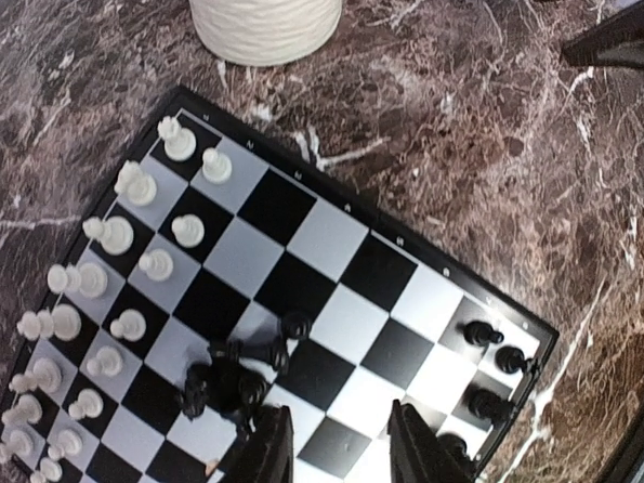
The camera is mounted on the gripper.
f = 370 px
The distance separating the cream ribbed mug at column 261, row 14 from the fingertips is 7.3 in.
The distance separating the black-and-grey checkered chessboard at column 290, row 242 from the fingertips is 4.4 in.
